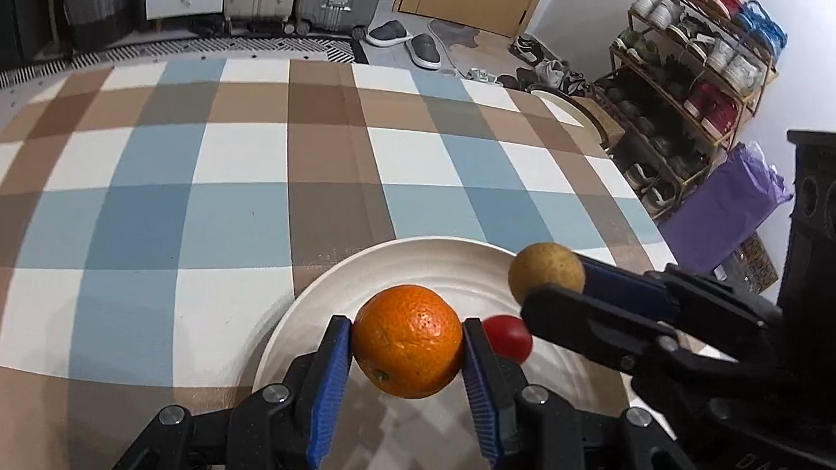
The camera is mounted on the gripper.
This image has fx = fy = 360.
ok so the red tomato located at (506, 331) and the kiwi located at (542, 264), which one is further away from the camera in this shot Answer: the red tomato
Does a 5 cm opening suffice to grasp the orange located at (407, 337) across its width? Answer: yes
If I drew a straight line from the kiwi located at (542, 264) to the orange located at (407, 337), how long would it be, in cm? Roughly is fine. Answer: approximately 5 cm
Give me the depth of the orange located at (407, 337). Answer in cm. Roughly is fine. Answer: approximately 10 cm
